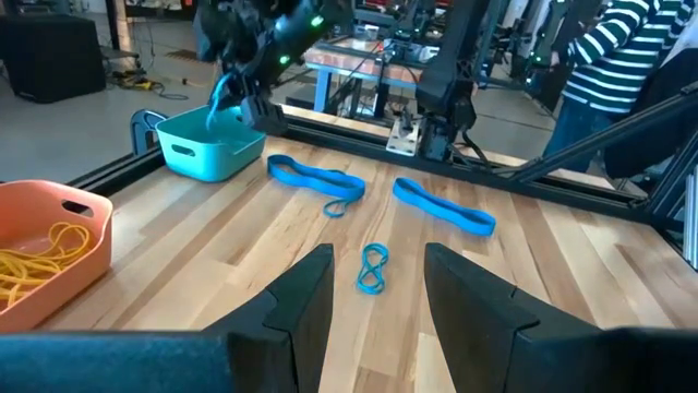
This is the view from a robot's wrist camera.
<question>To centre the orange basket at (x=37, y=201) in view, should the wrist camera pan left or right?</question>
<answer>Left.</answer>
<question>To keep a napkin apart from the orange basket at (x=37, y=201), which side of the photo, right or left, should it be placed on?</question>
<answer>Right.</answer>
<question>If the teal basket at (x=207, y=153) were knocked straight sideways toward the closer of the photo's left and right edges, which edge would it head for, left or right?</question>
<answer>Left.</answer>
